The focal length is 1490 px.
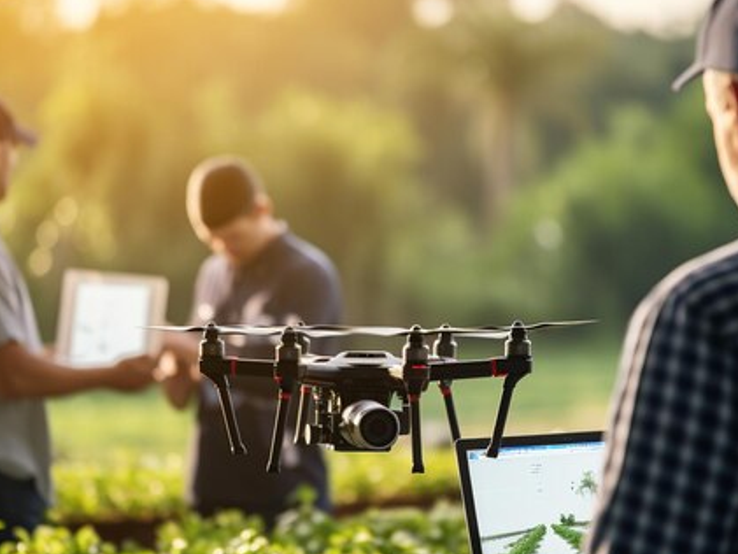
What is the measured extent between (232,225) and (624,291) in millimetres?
26407

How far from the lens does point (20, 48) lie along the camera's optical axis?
26.2 m

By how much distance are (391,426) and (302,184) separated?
80.2 ft

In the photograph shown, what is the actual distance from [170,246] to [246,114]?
18.1 ft

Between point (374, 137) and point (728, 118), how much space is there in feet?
84.8

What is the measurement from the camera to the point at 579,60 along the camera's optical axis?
1263 inches

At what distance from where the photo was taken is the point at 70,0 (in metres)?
26.8

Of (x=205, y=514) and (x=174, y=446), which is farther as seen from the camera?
(x=174, y=446)

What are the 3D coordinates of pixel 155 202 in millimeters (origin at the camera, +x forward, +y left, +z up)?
(25191, 3614, 1258)

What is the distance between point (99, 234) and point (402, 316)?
23.2 feet

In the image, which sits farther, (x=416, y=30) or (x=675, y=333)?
(x=416, y=30)

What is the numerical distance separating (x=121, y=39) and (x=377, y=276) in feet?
21.4

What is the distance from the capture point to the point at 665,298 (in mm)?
1404

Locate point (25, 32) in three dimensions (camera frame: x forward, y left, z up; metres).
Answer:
(26.48, 6.09, 4.34)

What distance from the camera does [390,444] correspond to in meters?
2.21

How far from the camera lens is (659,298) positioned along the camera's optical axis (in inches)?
55.6

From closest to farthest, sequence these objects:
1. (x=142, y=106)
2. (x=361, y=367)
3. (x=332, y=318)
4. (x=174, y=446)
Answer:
(x=361, y=367)
(x=332, y=318)
(x=174, y=446)
(x=142, y=106)

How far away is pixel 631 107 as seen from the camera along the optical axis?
3287 centimetres

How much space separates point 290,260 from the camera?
519 cm

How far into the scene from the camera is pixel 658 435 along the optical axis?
1386 millimetres

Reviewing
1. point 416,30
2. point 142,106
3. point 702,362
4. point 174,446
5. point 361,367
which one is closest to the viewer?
point 702,362

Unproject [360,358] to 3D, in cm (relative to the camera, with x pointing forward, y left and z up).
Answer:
(230, 1, -13)

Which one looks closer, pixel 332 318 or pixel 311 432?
pixel 311 432
